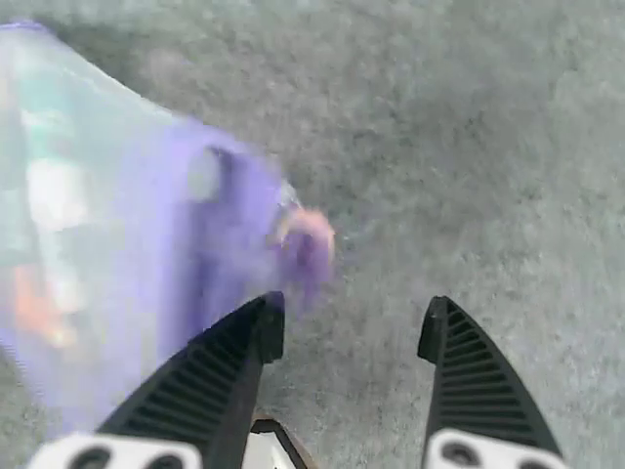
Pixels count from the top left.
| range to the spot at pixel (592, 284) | 11 inches |
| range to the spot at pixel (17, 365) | 10 inches |
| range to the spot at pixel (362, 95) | 10 inches |
